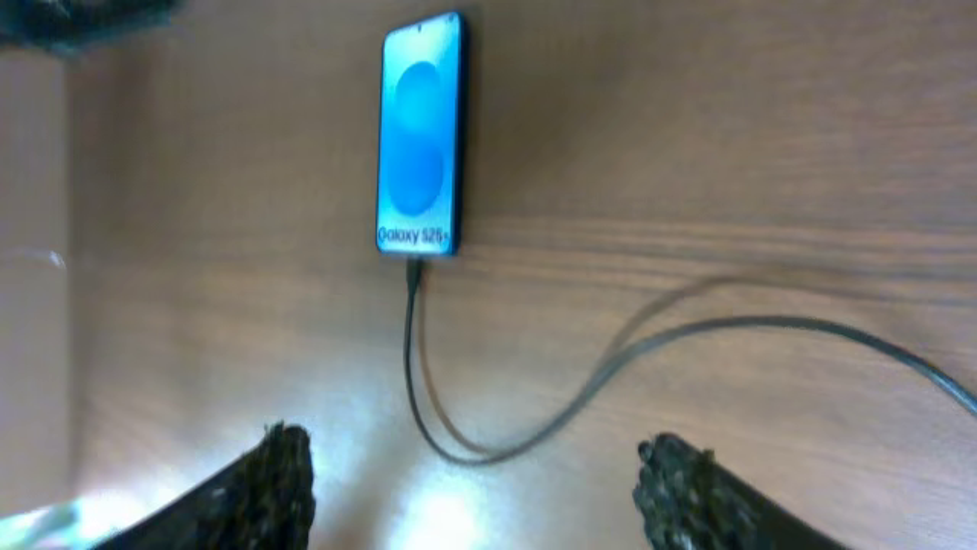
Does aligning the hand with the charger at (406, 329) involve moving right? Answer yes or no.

no

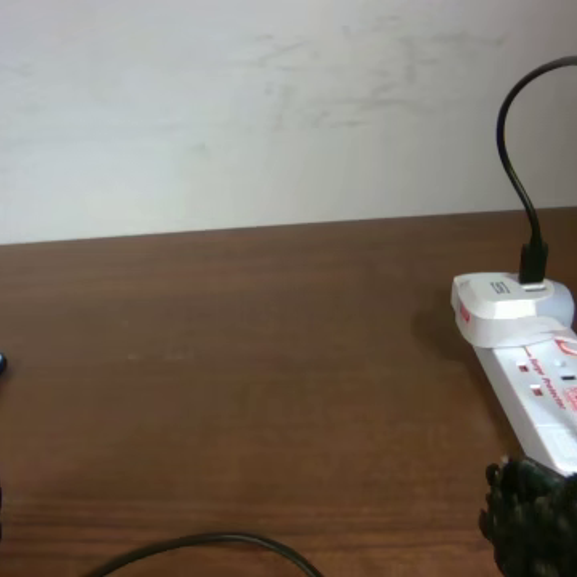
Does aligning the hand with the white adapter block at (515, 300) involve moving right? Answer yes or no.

yes

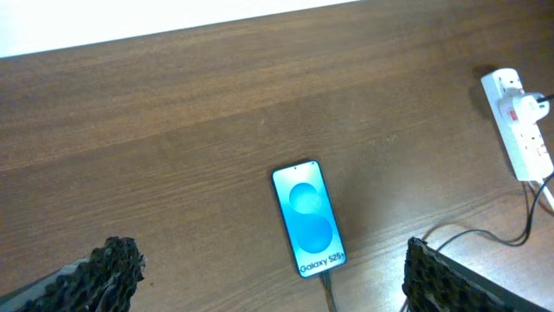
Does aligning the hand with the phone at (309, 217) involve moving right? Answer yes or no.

yes

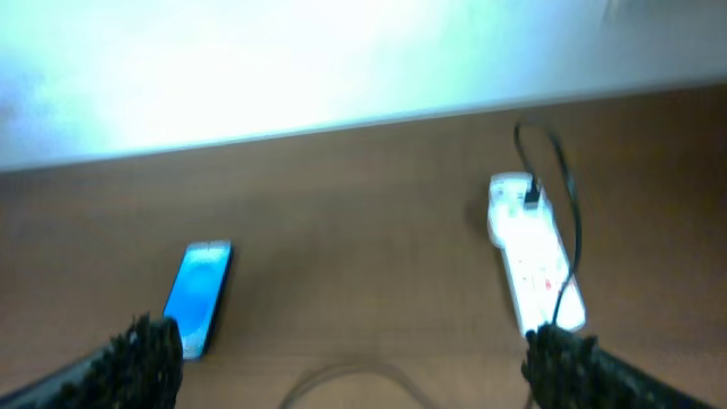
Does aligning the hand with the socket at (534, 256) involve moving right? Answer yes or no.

yes

